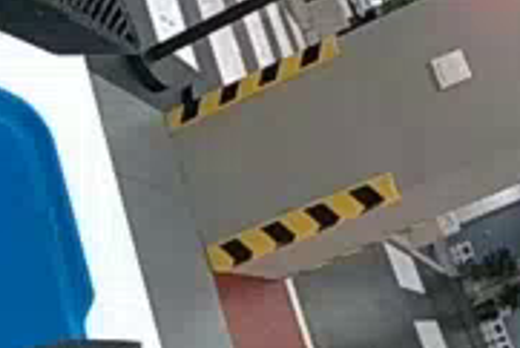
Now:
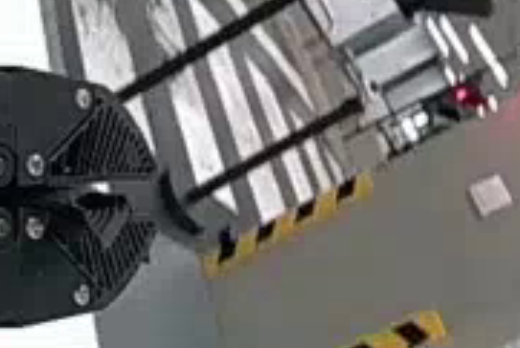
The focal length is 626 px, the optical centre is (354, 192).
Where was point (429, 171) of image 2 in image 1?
[392, 40]
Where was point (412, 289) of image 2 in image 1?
[371, 155]
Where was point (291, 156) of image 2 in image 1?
[253, 19]
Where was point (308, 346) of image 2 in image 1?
[269, 204]
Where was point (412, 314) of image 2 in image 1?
[368, 179]
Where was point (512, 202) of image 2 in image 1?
[471, 77]
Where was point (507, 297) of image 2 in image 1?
[458, 167]
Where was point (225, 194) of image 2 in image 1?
[187, 53]
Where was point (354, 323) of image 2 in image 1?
[314, 181]
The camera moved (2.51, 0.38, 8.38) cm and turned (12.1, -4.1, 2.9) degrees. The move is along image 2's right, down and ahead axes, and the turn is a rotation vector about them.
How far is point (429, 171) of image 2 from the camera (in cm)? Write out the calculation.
Match in image 1: (392, 40)
Lens distortion: small
Corrected for the turn = (392, 40) rotated by (-12.1, 4.1, -2.9) degrees = (431, 172)
Shift in x = 431 − 429 = 2 px, too small to triangulate
Estimated depth ≈ 244.2 cm
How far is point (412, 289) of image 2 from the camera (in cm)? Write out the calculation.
Match in image 1: (371, 155)
Lens distortion: small
Corrected for the turn = (371, 155) rotated by (-12.1, 4.1, -2.9) degrees = (418, 286)
Shift in x = 418 − 412 = 6 px, too small to triangulate
Estimated depth ≈ 227.3 cm
